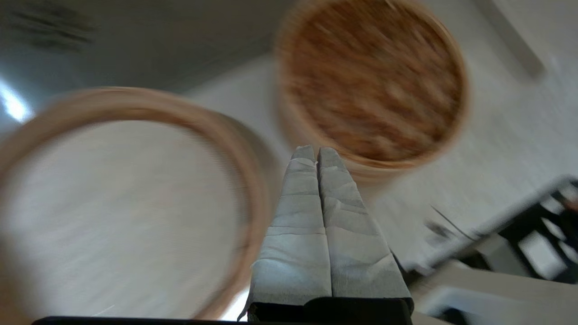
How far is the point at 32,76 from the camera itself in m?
0.397

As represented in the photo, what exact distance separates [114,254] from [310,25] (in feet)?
1.167

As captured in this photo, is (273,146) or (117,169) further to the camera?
(273,146)

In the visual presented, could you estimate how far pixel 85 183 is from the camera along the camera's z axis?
1.005 feet

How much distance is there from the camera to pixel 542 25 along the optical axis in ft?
1.869

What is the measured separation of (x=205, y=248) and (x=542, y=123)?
0.615 meters

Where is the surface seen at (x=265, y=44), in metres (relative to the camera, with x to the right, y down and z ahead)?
(-0.039, -0.195, 0.468)

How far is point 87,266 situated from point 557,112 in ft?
2.522

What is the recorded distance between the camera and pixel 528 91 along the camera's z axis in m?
0.536

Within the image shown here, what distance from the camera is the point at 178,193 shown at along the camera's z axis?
320 mm

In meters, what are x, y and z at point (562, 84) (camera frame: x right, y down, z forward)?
(0.517, -0.156, 0.552)

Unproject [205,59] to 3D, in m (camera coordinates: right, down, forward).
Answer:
(-0.128, -0.163, 0.446)

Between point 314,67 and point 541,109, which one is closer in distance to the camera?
point 314,67

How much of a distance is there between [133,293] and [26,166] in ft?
0.555

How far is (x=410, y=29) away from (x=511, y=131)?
0.916ft

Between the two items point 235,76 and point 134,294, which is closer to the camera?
point 134,294

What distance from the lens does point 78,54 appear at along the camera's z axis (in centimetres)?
41.3

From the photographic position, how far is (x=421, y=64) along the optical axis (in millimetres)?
407

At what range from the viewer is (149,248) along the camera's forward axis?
0.996 feet

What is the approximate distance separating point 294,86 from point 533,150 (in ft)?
1.512

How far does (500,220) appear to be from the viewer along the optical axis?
0.485 meters
